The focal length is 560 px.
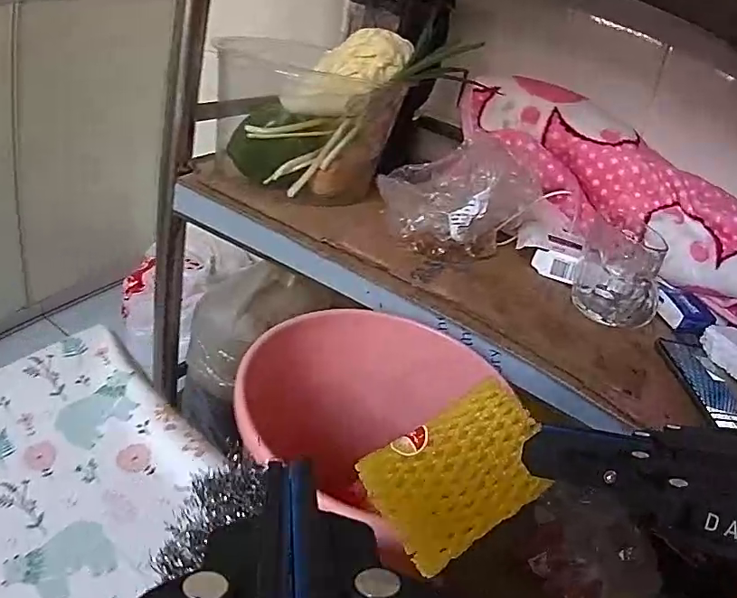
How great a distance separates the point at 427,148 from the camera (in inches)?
32.94

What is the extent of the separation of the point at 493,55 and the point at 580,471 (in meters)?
0.71

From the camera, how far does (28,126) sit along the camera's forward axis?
2.741 feet

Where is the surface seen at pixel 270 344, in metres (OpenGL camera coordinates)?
(-0.075, -0.035, -0.426)

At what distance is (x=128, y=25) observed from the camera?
0.92 m

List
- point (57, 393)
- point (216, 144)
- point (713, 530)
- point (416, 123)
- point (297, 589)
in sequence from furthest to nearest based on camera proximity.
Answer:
point (416, 123), point (216, 144), point (57, 393), point (713, 530), point (297, 589)

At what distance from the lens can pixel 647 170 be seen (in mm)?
616

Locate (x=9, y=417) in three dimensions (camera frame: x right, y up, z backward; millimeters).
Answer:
(-228, -74, -298)

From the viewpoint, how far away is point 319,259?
54.1 cm

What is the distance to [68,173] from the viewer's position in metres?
0.96

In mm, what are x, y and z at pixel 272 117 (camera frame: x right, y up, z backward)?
(-96, 190, -555)

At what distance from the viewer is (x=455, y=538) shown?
0.22m

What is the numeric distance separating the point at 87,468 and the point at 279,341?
0.19 metres

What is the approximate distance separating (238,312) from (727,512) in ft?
1.94

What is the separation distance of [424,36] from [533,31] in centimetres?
23.4

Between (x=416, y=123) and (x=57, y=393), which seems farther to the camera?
(x=416, y=123)

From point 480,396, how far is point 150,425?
0.21 m

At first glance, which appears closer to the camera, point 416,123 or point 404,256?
point 404,256

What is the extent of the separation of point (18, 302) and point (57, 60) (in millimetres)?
501

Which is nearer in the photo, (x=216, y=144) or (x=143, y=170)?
(x=216, y=144)

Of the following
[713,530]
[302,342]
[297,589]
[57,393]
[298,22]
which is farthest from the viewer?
[298,22]

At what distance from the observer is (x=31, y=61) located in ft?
2.56

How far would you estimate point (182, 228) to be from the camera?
0.66m
